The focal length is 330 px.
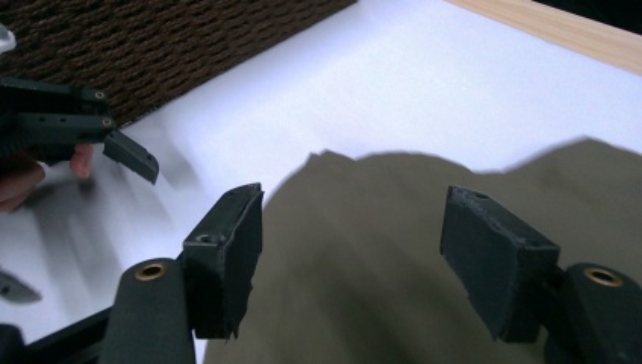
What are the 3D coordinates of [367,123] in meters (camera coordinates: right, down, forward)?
(0.039, -0.049, 0.277)

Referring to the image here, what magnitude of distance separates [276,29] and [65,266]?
28.5 centimetres

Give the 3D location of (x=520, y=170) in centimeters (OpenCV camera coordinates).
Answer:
(14.1, -0.8, 23.1)

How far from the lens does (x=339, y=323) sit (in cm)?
18.9

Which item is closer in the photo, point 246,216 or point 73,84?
point 246,216

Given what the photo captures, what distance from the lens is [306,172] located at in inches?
10.07

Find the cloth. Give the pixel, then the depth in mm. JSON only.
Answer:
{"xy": [364, 257], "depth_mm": 210}

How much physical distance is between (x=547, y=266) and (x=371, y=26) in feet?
1.151

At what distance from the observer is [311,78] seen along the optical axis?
0.323m

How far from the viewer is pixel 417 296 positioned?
0.192 meters

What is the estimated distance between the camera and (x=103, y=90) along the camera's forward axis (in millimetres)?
281

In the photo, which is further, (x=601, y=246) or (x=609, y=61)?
(x=609, y=61)

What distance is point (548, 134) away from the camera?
0.809ft

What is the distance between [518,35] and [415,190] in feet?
0.703

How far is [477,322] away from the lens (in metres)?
0.179

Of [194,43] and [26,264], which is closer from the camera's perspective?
[26,264]

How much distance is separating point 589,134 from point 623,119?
31 mm

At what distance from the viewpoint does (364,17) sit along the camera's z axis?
1.231 feet
